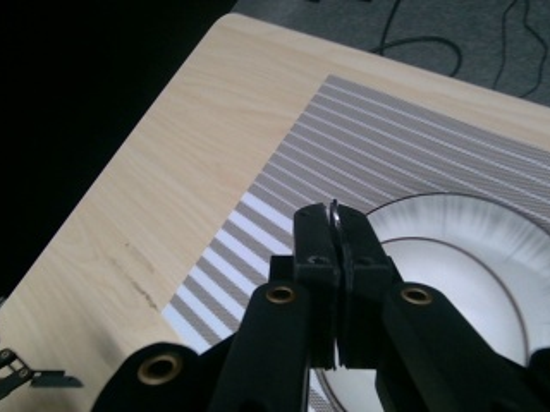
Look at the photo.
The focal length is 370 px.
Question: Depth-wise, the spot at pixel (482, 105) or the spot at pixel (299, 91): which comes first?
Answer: the spot at pixel (482, 105)

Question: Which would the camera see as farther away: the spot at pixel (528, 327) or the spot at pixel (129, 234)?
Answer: the spot at pixel (129, 234)

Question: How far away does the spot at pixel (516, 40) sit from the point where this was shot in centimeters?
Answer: 109.0 cm

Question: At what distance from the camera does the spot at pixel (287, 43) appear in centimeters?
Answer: 43.9 cm

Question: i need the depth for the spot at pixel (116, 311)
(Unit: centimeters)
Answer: 40.4 cm

